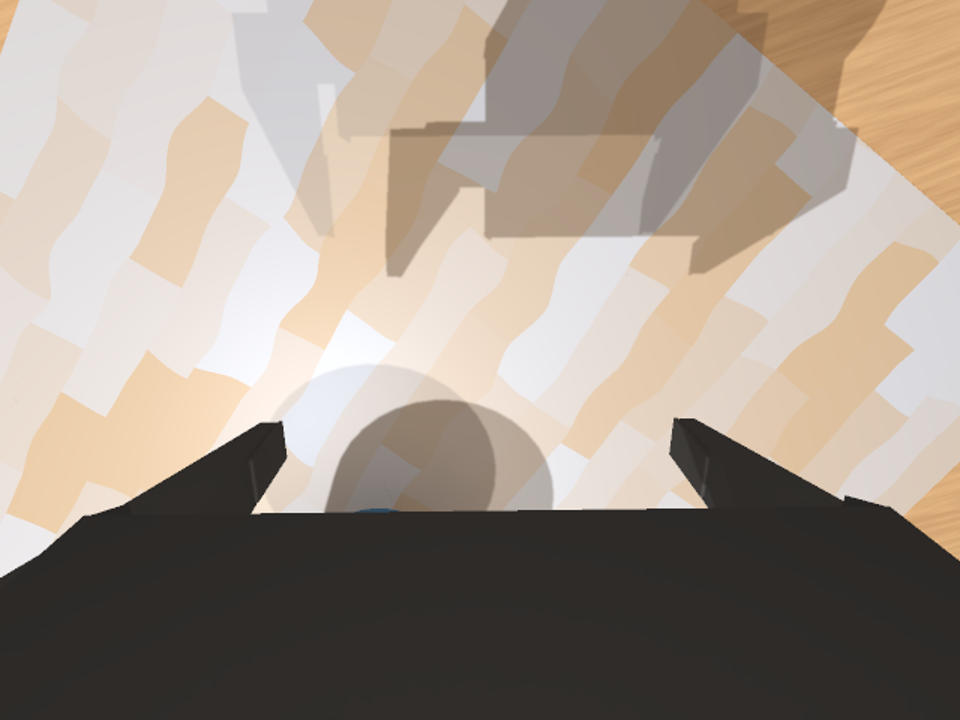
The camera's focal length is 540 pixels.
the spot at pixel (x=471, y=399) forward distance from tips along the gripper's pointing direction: 74 mm
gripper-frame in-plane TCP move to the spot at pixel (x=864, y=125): 138 mm to the right, 83 mm up
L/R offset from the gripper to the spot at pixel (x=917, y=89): 154 mm to the right
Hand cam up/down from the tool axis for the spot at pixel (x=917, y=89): up
